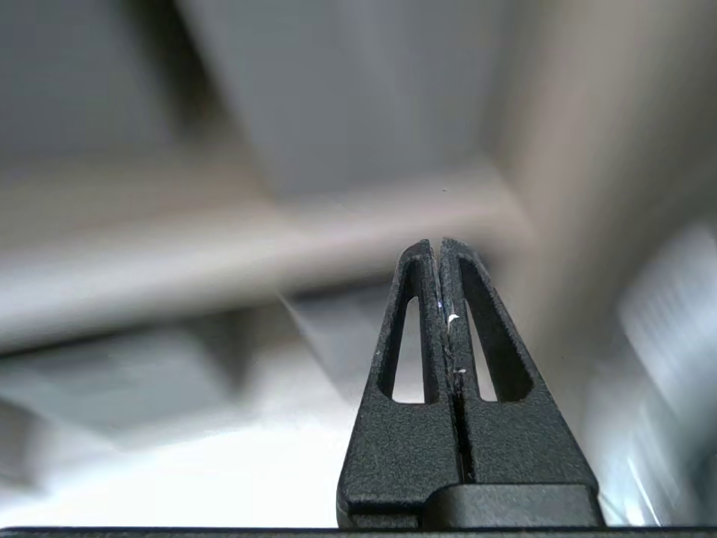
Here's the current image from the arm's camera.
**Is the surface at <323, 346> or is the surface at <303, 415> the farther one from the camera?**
The surface at <303, 415>

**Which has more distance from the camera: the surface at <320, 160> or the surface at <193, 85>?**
The surface at <193, 85>

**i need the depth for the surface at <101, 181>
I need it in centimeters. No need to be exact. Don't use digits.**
Fifty-four centimetres

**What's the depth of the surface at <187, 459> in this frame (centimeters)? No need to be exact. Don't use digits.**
Eighty centimetres

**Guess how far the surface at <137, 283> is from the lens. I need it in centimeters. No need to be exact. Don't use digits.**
Forty-seven centimetres

